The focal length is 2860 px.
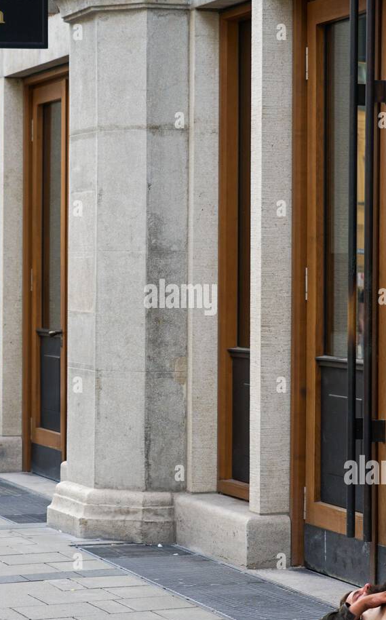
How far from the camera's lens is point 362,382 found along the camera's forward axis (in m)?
16.0

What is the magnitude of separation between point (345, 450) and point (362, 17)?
2.55 meters

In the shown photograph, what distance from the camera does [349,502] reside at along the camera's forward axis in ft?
49.1

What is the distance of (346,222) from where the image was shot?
17289mm

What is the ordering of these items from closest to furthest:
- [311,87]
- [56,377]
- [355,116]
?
[355,116] → [311,87] → [56,377]

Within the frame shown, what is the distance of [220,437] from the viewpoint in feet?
65.1

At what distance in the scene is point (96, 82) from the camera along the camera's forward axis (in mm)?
19946

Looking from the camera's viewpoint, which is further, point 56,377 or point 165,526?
point 56,377

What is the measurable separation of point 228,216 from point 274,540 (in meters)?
2.76

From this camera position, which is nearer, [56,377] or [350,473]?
[350,473]

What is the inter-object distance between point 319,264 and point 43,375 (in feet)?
28.7

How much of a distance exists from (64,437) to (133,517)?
5044 millimetres

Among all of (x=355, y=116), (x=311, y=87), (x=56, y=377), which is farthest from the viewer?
(x=56, y=377)

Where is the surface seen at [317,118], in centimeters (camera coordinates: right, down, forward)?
(77, -119, 1768)

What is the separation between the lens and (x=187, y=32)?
781 inches

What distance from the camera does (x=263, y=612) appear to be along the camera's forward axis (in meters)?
15.6

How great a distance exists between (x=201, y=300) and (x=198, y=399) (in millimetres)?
692

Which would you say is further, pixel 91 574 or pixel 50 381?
pixel 50 381

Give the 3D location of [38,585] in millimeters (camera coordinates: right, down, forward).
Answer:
(-918, 1633, 16939)

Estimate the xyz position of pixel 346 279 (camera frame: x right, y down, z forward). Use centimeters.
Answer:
(93, -18, 1733)

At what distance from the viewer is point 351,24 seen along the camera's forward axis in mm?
14912

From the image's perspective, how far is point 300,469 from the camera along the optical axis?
18.0 meters

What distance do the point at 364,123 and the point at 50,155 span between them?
948 centimetres
